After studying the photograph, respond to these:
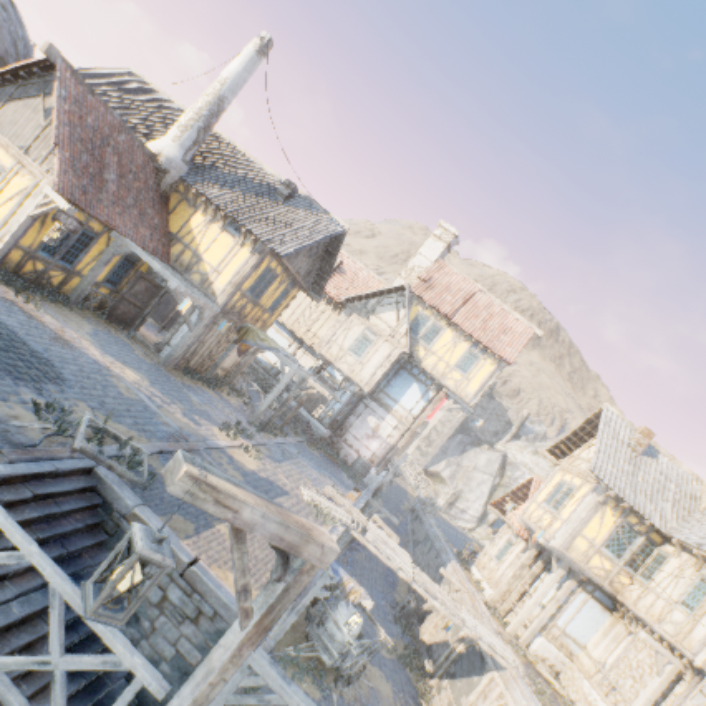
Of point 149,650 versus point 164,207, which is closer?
point 149,650

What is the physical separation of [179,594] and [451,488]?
56.9m

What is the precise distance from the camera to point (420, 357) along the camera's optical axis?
2946 cm

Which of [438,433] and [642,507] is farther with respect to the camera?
[438,433]

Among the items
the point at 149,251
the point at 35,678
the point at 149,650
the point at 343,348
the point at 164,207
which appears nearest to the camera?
the point at 35,678

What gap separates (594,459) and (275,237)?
14706 millimetres

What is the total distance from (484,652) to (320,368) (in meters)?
15.0

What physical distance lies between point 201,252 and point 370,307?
12172 millimetres

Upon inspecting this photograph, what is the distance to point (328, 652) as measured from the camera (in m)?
15.4

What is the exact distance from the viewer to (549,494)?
23539mm

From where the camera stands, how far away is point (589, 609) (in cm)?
2109

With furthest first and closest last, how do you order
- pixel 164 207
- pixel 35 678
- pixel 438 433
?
pixel 438 433 → pixel 164 207 → pixel 35 678

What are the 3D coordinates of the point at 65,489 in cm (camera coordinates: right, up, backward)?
(-459, -217, -823)

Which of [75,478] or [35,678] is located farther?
[75,478]

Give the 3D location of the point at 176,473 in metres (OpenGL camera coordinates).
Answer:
(-1.12, -0.76, -3.31)

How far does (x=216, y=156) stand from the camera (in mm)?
22232

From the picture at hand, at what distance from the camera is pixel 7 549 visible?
6.89 metres

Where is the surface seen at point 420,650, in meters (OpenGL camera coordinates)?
(2.85, -12.87, -23.07)

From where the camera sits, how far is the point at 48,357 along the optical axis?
1198 cm

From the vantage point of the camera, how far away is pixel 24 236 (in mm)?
14285

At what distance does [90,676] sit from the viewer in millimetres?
7713

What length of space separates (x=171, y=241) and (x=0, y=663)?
17867mm

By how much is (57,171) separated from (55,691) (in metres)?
13.3
